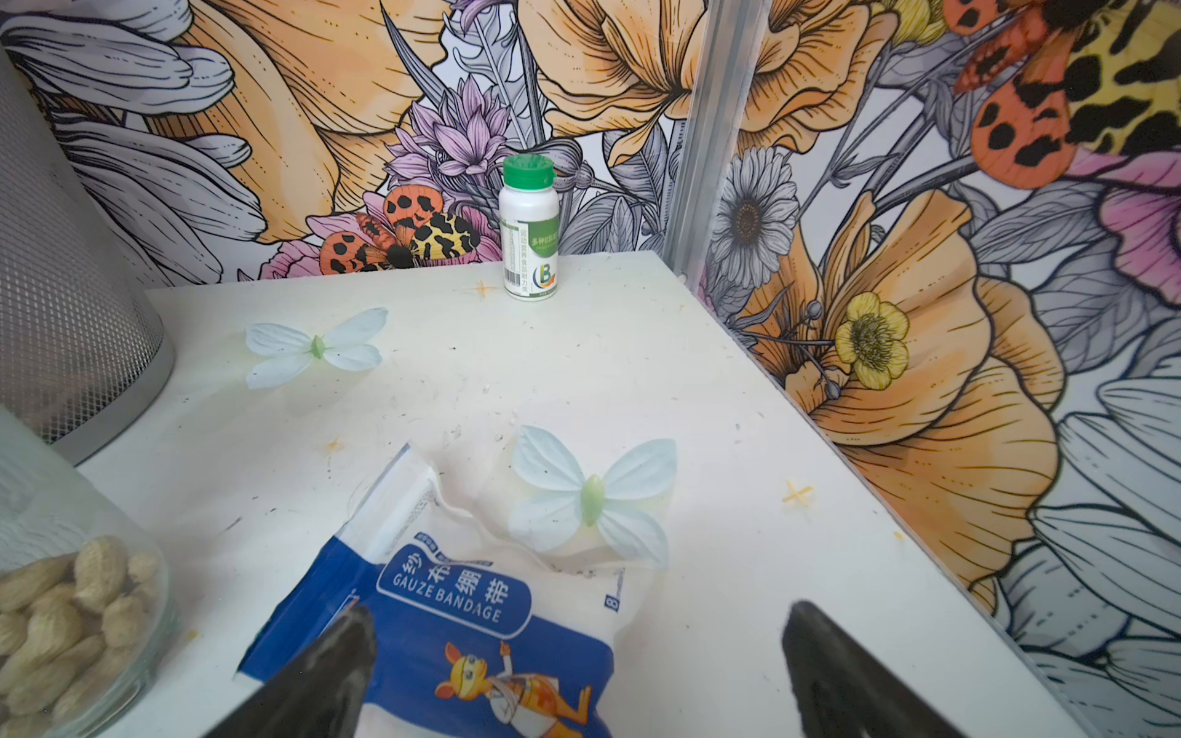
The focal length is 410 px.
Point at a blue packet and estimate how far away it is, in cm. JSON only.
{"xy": [498, 631], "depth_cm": 14.8}
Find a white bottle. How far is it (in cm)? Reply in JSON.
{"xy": [526, 193], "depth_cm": 33.0}
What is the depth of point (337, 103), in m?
0.334
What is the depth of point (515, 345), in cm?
32.6
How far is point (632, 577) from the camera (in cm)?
17.1
